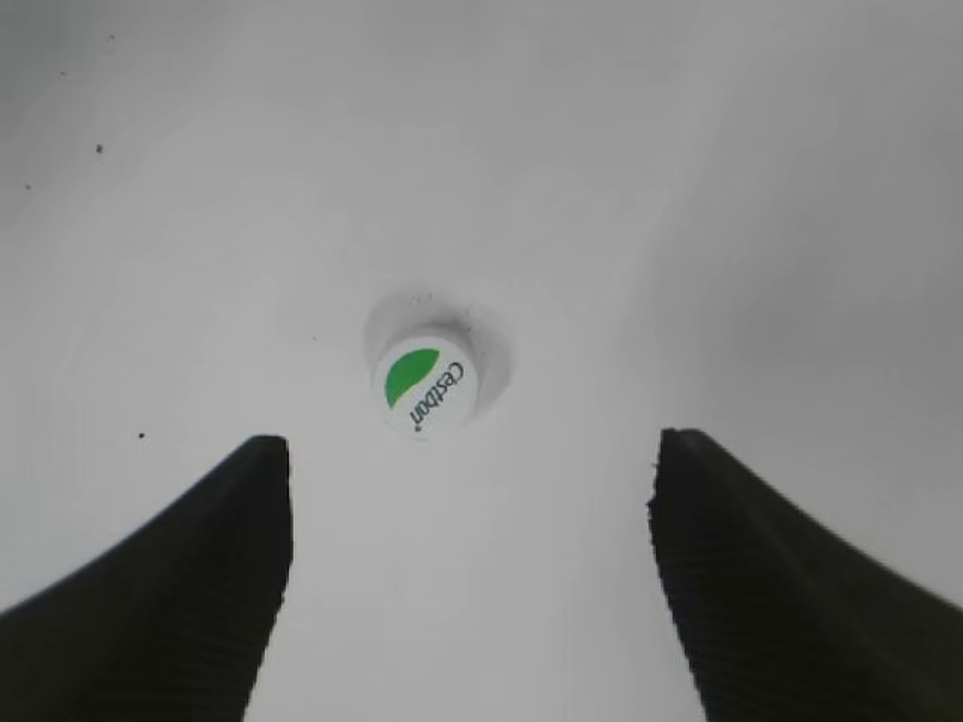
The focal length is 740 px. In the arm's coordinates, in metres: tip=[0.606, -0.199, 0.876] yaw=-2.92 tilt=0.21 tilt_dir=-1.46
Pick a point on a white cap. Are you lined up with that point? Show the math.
White cap: at (426, 375)
Spot straight below the gripper: (464, 358)
Error right in the image ≈ -0.010 m
Error up in the image ≈ -0.005 m
Image right, in the arm's axes = (cos(yaw), sin(yaw)) = (cos(-2.92), sin(-2.92)) = (-0.976, -0.220)
Image up, in the arm's axes = (-sin(yaw), cos(yaw)) = (0.220, -0.976)
Move = error right × image right + error up × image up = -0.010 × (-0.976, -0.220) + (-0.005) × (0.220, -0.976) = (0.009, 0.007) m
Goal = tip + move = (0.606, -0.199) + (0.009, 0.007) = (0.615, -0.192) m
Distance to move = √(0.009² + 0.007²) = 0.011 m
Lined up (within 0.02 m)? 0.011 < 0.02, so yes
